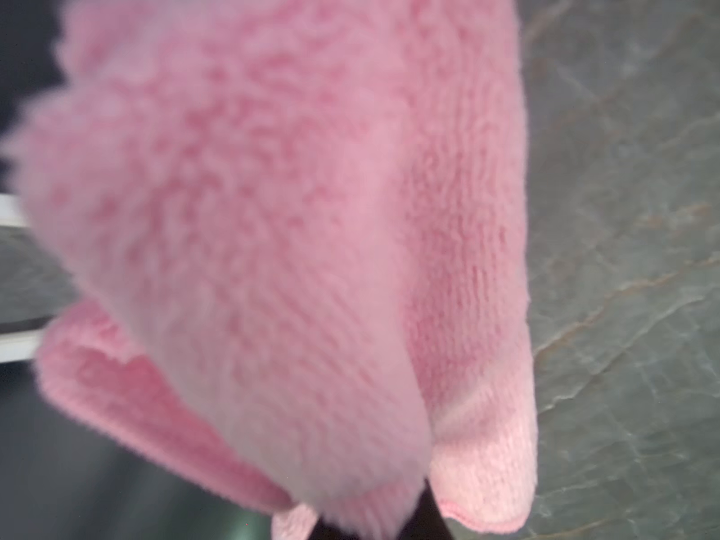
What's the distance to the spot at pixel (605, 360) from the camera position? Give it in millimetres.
101 mm
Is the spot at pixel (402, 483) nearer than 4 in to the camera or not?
yes
